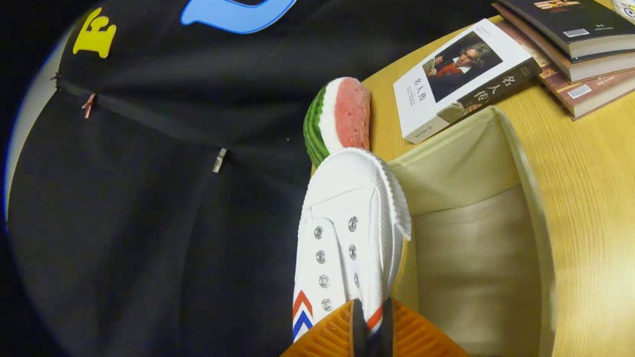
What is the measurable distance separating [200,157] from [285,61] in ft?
1.92

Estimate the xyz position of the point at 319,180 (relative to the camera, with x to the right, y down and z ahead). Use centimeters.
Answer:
(0.1, 0.1, 20.0)

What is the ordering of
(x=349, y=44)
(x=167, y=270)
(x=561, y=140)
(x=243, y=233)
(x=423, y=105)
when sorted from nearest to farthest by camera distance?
(x=561, y=140), (x=423, y=105), (x=349, y=44), (x=167, y=270), (x=243, y=233)

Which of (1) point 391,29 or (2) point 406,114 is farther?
(1) point 391,29

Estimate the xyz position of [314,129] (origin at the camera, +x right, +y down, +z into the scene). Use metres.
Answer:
(-0.010, -0.121, 0.536)

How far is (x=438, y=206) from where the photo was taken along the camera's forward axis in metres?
0.33

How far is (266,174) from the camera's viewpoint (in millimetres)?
1165

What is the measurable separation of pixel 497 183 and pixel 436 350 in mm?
258

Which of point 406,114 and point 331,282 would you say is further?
point 406,114

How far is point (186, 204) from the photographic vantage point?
3.073ft

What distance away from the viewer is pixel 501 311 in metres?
0.21

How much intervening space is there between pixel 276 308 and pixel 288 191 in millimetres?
601

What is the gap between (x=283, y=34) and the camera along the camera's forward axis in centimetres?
66.0

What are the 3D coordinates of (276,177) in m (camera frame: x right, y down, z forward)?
(-0.197, -0.007, 1.181)

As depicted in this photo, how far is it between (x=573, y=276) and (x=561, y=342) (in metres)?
0.10

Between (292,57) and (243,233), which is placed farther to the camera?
(243,233)

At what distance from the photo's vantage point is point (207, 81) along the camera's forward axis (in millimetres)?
817

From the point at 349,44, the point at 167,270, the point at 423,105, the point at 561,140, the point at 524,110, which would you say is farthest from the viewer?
the point at 167,270

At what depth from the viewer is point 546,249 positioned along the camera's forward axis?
0.10 meters

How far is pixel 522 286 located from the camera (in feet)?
0.66

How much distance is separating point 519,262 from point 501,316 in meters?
0.09

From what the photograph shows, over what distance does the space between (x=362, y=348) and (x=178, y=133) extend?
119.9 centimetres

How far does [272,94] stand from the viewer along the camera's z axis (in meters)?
0.87
